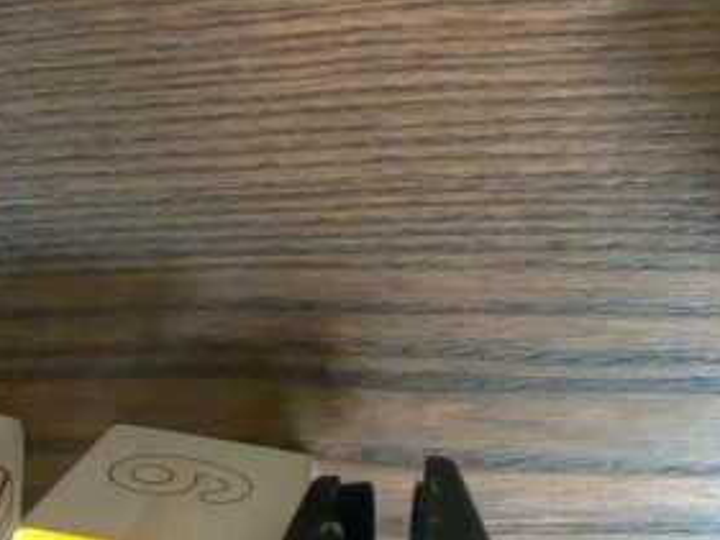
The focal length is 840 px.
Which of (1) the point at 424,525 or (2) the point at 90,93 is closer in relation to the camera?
(1) the point at 424,525

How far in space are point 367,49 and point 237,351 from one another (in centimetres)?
4.5

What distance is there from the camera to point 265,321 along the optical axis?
116 mm

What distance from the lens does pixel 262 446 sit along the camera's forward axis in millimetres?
117

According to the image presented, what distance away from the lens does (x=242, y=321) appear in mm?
116

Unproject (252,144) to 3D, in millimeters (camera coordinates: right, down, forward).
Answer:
(-15, -17, 112)

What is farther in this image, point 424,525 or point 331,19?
point 331,19

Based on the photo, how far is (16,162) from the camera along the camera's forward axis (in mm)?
115

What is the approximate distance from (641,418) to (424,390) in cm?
3.0

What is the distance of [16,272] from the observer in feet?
0.38

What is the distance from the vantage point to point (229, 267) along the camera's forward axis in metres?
0.12

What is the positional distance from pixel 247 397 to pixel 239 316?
0.01m

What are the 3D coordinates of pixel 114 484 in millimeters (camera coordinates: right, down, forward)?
(-30, 26, 103)

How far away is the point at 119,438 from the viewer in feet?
0.38

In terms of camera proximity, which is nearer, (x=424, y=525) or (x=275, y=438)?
(x=424, y=525)

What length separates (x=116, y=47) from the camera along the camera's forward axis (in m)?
0.11

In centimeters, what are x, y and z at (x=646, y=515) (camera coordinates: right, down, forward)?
(4.0, 3.4, 11.7)

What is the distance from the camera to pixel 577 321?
11.3 cm

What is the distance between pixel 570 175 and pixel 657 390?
3.2 cm

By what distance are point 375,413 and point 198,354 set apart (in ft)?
0.09
